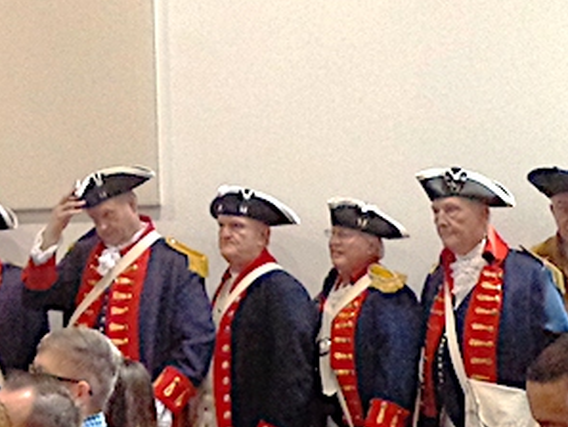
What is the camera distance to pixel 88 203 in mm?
5224

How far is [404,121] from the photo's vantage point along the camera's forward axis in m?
5.89

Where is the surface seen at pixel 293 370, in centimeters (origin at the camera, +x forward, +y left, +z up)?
(497, -3, -61)

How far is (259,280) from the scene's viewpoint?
5155mm

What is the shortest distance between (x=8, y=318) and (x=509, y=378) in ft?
6.70

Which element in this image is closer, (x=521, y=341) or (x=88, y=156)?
(x=521, y=341)

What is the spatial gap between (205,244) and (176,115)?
2.08ft

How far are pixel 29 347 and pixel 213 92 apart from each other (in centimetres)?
153

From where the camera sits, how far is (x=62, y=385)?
273cm

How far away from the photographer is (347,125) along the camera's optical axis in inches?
232

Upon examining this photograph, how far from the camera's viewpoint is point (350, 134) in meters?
5.88

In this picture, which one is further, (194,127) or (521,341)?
(194,127)

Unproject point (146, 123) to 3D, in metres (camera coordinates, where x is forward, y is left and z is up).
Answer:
(5.85, 0.64, 0.42)

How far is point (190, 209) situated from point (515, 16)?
1.75 metres

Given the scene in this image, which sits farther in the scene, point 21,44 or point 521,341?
point 21,44

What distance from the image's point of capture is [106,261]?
5232 millimetres

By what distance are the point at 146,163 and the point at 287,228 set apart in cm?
72

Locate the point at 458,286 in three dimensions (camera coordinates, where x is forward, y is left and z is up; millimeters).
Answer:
(4965, -653, -274)

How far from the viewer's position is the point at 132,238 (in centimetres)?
526

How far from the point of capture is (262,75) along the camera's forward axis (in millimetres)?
5955

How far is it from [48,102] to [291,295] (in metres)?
1.63
